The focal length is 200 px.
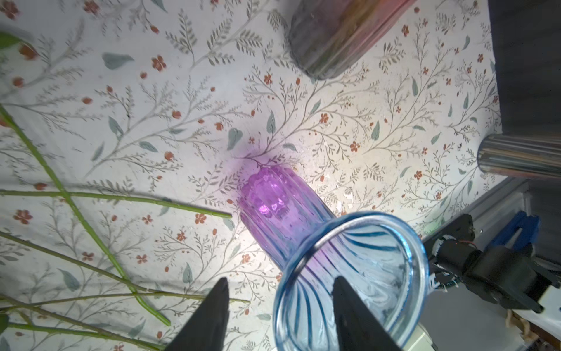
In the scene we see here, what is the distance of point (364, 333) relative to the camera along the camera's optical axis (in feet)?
0.205

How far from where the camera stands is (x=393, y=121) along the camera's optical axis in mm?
364

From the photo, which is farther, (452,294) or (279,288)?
(452,294)

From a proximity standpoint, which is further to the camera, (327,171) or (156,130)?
(327,171)

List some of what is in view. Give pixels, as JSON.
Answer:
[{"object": "blue vase", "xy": [273, 206]}]

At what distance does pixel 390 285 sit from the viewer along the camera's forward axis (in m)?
0.136

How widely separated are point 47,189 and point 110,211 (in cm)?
6.7

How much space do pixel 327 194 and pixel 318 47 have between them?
0.689ft

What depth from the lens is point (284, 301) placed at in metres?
0.100

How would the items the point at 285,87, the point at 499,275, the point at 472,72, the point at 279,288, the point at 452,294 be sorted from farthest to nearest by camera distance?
the point at 452,294 → the point at 472,72 → the point at 499,275 → the point at 285,87 → the point at 279,288

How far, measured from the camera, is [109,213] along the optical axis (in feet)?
0.851

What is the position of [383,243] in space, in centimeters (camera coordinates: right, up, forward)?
(7.0, -4.3, 13.3)

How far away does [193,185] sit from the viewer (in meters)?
0.284

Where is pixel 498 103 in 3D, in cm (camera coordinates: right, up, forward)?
(48.0, 14.8, 43.4)

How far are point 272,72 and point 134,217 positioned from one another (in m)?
0.272

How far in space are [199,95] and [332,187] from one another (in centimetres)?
24.9

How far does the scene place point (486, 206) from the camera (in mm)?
474

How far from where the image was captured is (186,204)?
0.933 ft
